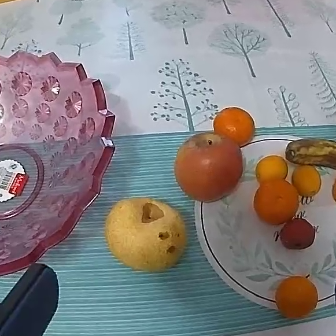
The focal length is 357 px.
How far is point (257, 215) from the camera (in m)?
0.36
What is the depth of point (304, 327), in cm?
30.2
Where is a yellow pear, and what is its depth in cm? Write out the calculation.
Position in the image: (145, 235)
Endpoints: (104, 234), (186, 234)
Size in the image = 186 - 104 = 82 px
Actual size ~ 7.0 cm
Distance from the camera = focal length * actual size / size in the image = 357 * 7.0 / 82 = 30.5 cm
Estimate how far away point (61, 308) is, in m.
0.30
